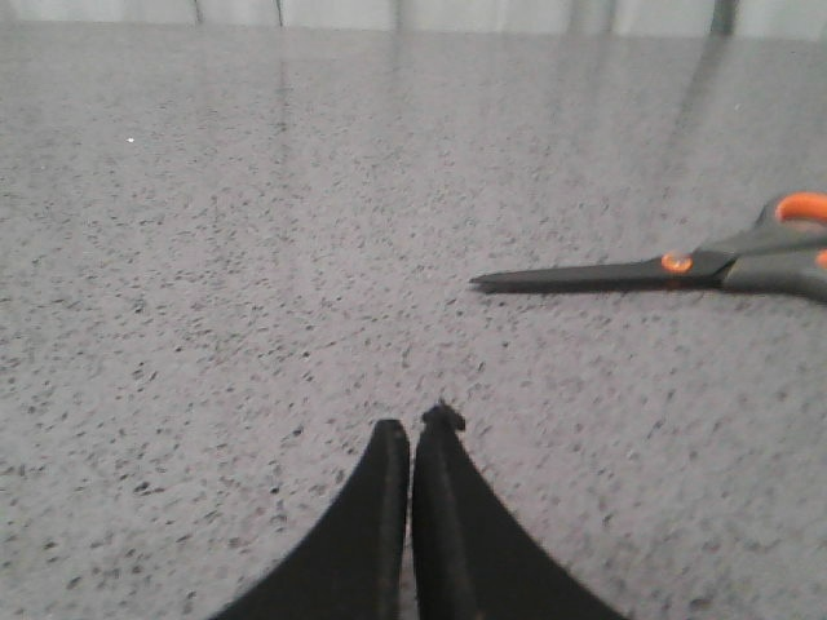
> How far is the fingertip position from the scissors at (779, 257)? Use cm. Return JSON.
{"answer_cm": 20.3}
